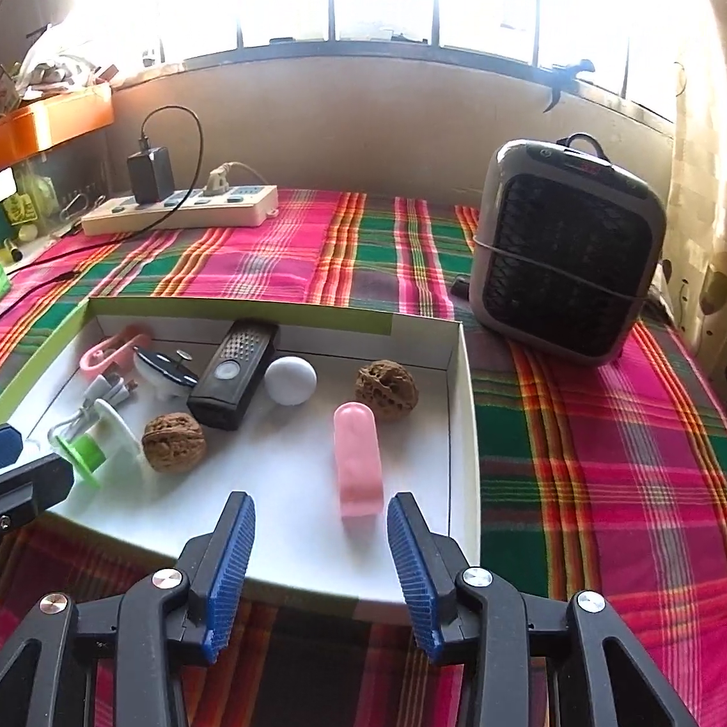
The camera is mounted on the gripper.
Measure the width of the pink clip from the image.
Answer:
Just about 0.7 inches.
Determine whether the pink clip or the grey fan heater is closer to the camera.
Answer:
Going with the pink clip.
